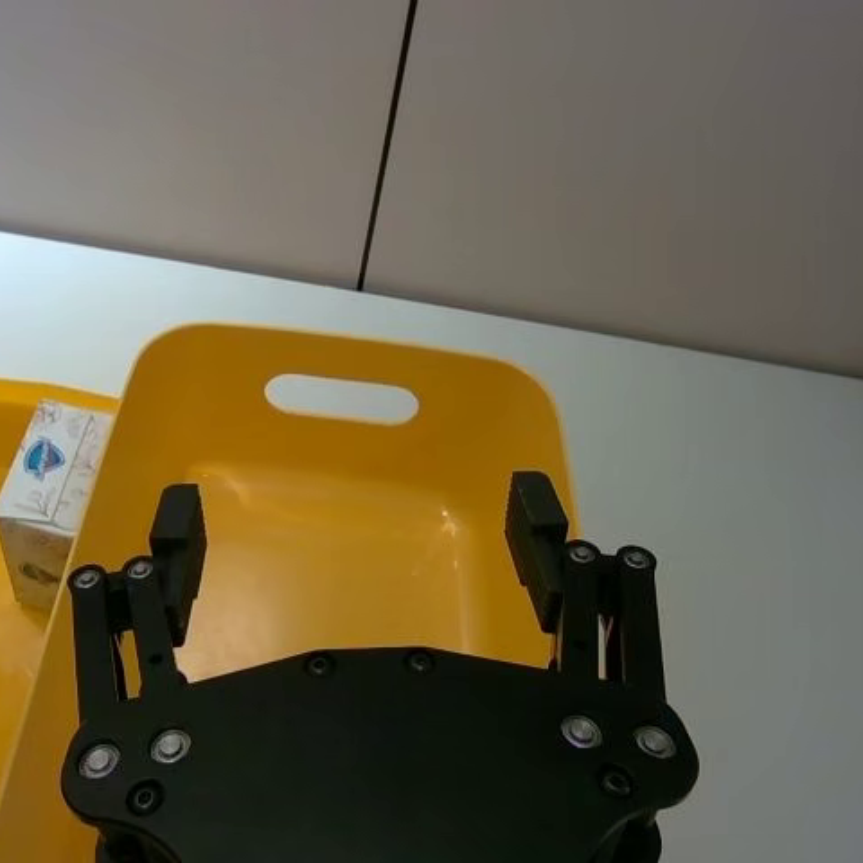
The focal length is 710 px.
- Estimate the camera's range to the beige carton. Use centimetres. Tell me briefly.
- Seen from the camera, the beige carton lies at a depth of 28.7 centimetres.
- To grasp the beige carton, what opening width is needed? Use centimetres. Tell me briefly.
- The beige carton measures 3.4 centimetres across.
